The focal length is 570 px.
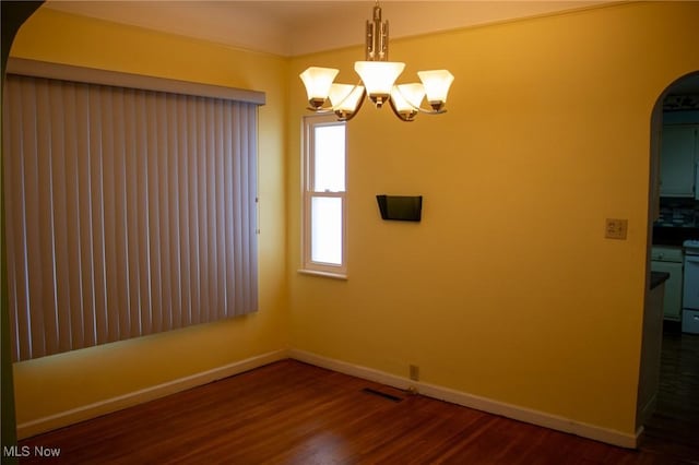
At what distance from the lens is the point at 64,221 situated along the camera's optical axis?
344 centimetres

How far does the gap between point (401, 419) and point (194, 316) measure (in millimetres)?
1660

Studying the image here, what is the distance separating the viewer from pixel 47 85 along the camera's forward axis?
10.9ft

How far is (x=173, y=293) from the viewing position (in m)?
4.04

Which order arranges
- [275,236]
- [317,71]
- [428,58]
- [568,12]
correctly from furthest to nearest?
[275,236]
[428,58]
[568,12]
[317,71]

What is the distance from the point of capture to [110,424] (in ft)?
11.9

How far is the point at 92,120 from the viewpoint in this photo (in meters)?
3.53

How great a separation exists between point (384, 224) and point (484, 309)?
0.97 metres

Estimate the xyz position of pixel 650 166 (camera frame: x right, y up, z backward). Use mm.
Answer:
(1653, 363, -3146)

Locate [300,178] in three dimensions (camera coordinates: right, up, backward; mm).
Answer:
(-405, 451, -4777)

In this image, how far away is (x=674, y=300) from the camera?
5922 millimetres

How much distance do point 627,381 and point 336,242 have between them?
234 cm

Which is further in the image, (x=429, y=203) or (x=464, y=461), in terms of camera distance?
(x=429, y=203)

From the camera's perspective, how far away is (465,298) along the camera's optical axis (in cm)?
386

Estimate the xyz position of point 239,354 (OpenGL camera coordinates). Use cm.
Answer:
(-88, -98, -461)

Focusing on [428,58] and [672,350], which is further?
[672,350]

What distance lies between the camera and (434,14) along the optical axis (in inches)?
151

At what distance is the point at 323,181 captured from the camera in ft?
15.6

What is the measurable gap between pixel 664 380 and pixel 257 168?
3.61 meters

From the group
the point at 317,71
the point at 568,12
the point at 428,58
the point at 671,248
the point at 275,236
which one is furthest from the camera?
the point at 671,248

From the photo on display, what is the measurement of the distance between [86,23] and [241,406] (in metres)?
2.66

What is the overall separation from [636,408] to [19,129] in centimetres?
385

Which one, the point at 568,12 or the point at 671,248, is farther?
the point at 671,248
